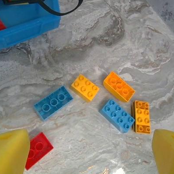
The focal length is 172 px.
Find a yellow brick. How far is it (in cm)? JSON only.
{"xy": [85, 88], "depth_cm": 32.2}
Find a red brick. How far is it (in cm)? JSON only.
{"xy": [38, 149], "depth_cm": 26.1}
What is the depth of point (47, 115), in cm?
29.0
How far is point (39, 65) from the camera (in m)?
0.338
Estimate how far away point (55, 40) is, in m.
0.369
